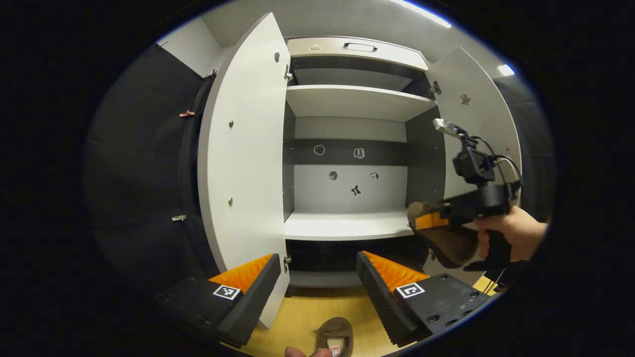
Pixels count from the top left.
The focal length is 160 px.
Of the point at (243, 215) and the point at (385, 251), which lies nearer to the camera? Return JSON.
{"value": "point at (243, 215)"}
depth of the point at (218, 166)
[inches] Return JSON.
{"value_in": 5.6}
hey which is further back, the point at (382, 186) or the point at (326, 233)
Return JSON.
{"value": "point at (382, 186)"}
